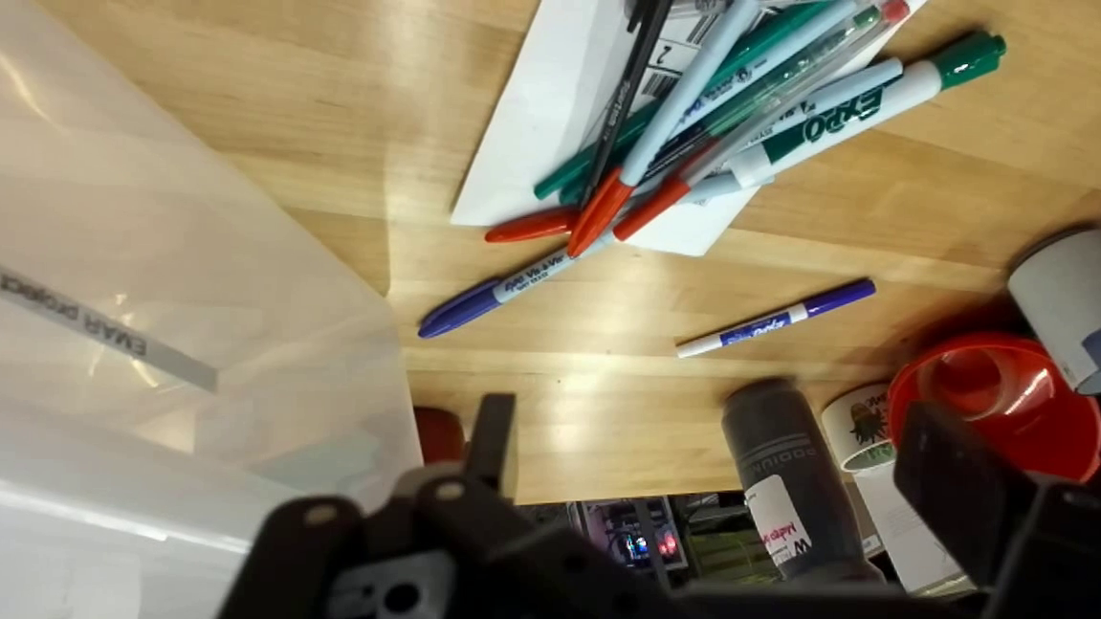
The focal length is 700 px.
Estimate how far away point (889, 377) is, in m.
0.659
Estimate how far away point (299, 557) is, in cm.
9.4
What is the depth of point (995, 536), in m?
0.125
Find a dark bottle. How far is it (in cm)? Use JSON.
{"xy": [782, 470], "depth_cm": 54.8}
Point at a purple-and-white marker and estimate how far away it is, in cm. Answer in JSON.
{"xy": [778, 319], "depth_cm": 48.3}
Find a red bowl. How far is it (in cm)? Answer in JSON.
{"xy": [1059, 421], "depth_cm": 55.3}
